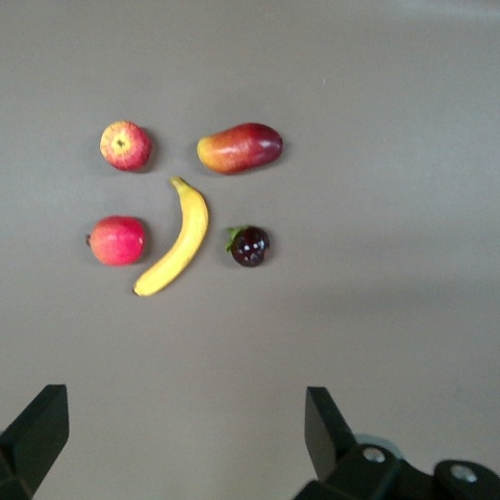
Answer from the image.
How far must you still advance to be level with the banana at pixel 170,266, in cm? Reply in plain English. Moving straight along its axis, the tool tip reaches the level of the banana at pixel 170,266 after 44.4 centimeters.
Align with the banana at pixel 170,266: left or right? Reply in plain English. Horizontally, the banana at pixel 170,266 is offset from the gripper to the left.
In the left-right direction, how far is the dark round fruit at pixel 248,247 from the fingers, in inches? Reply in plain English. The lateral offset of the dark round fruit at pixel 248,247 from the gripper fingertips is 2.5 inches right.
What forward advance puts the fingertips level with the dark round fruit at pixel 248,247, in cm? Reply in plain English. The approach depth from the fingertips to the dark round fruit at pixel 248,247 is about 42.2 centimeters.
